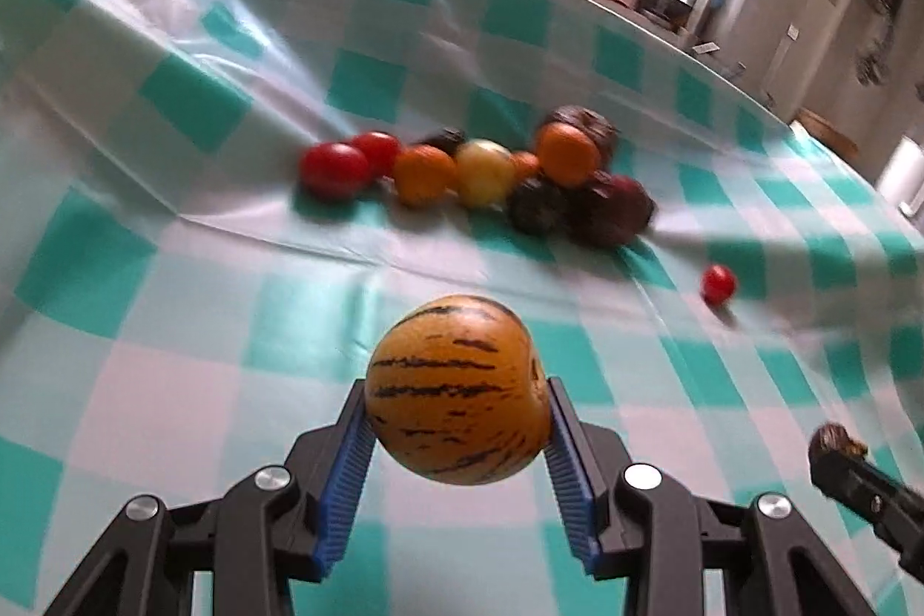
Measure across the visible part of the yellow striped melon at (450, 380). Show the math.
Real size ≈ 4.3 cm
Edges: (423, 306), (488, 483)
Size in pixels = sqrt((488 - 423)^2 + (483 - 306)^2) = 189 px
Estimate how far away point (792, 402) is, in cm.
26.5
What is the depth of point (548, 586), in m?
0.13
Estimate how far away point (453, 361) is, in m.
0.09
